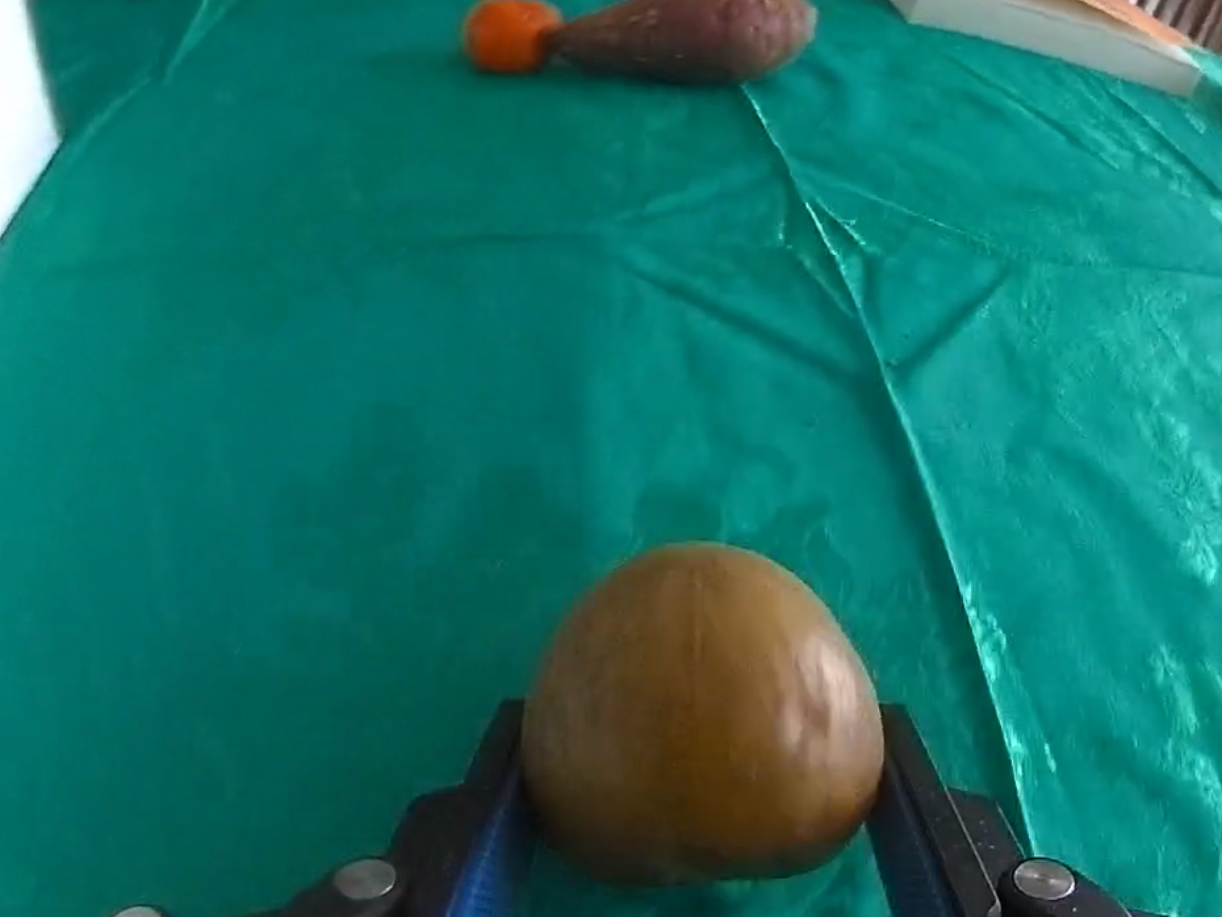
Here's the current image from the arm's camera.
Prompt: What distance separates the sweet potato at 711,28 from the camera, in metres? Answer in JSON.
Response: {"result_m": 0.23}

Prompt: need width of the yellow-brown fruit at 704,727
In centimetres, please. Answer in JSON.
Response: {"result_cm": 4}

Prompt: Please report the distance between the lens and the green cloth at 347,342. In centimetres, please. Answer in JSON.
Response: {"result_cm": 17}

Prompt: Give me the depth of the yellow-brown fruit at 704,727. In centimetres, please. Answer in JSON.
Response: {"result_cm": 9}

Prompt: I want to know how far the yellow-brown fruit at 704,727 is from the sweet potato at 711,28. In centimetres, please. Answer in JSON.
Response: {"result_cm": 23}

